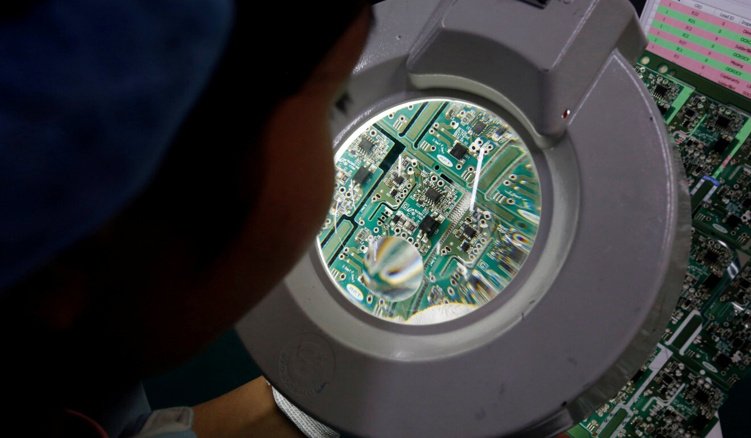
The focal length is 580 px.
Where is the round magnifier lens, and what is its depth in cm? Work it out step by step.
Location: (429, 212)
Edge pixels: (361, 309), (496, 115)
Apparent size = sqrt((496 - 361)^2 + (309 - 115)^2) = 236 px
Actual size ≈ 12.2 cm
Distance = focal length * actual size / apparent size = 580 * 12.2 / 236 = 30.0 cm
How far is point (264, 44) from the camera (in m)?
0.179
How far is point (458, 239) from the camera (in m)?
0.296
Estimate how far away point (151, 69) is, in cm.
16.2
